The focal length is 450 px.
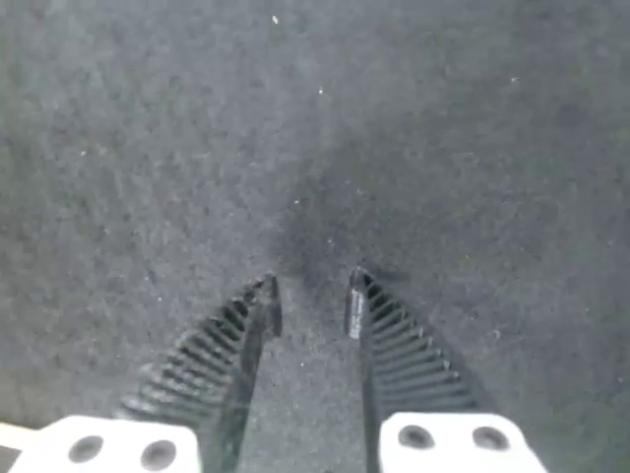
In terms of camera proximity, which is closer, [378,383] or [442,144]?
[378,383]

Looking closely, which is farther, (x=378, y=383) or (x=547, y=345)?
(x=547, y=345)

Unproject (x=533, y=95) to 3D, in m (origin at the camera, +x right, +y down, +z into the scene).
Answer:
(0.059, -0.036, 0.118)

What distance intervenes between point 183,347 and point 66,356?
0.223 feet

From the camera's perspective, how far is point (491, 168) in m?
0.122

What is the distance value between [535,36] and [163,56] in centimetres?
9.7

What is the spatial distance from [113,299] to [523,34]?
0.449 ft

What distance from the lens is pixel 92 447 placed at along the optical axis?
75mm

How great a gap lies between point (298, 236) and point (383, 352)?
0.045 metres

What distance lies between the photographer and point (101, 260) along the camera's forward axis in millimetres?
135

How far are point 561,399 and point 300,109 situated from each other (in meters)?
0.116

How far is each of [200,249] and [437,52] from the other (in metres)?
0.085

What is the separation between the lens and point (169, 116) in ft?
0.410

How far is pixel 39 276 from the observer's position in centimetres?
13.7

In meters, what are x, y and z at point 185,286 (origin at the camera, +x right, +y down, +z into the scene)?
(-0.037, 0.017, 0.135)

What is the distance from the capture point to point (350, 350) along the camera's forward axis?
5.37 inches

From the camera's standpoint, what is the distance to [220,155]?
0.126 metres

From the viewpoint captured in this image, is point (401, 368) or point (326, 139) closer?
point (401, 368)

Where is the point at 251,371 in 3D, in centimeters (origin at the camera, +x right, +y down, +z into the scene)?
(-1.4, 3.4, 10.6)

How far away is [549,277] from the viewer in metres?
0.128

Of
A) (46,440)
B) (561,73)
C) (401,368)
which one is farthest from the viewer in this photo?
(561,73)

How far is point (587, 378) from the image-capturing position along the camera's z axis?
0.133 metres

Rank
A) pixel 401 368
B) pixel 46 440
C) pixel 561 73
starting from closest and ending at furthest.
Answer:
1. pixel 46 440
2. pixel 401 368
3. pixel 561 73
